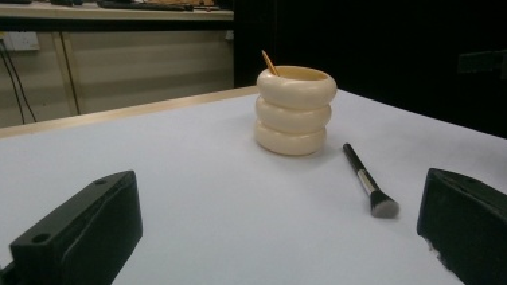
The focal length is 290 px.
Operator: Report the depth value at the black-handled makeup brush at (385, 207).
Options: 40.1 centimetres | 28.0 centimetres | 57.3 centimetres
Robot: 28.0 centimetres
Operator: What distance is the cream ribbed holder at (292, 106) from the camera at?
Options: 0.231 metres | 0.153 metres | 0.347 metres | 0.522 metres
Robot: 0.347 metres
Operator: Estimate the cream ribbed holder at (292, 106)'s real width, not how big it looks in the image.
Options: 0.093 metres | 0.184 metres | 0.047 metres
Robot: 0.093 metres
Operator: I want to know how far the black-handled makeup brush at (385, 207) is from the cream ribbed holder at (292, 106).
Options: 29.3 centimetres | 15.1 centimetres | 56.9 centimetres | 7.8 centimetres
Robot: 15.1 centimetres
